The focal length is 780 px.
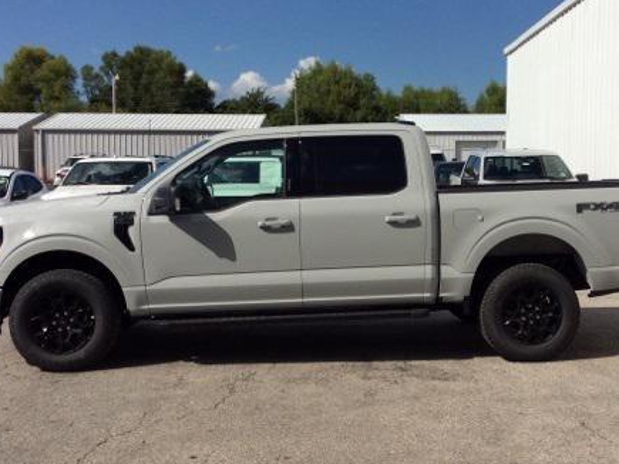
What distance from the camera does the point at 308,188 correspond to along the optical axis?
6465 mm

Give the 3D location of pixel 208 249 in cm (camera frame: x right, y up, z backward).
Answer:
(-81, -14, -635)

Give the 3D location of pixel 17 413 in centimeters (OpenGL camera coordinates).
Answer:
(-204, -127, -558)

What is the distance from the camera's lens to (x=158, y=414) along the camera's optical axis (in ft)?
18.0

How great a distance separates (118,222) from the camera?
635 centimetres

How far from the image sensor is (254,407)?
5584 mm

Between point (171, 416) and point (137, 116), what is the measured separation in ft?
135

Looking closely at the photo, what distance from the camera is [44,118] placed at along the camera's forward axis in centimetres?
4582

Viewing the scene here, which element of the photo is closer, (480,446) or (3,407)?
(480,446)

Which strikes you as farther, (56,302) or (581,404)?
(56,302)

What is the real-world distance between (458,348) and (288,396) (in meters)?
2.13

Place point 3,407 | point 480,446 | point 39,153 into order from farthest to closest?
point 39,153 → point 3,407 → point 480,446

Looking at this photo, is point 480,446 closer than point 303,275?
Yes

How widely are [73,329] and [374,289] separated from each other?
8.21 feet

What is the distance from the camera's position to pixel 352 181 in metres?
6.51

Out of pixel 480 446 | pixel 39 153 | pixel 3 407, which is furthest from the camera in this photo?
pixel 39 153

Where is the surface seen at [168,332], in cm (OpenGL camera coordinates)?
(-144, -103, -808)

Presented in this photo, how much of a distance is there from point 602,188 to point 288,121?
62604 millimetres

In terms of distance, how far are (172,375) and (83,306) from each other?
3.03 feet

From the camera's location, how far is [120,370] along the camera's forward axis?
6.63 m

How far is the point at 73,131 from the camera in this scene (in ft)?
136

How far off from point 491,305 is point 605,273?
3.39 feet

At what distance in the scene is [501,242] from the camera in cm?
654
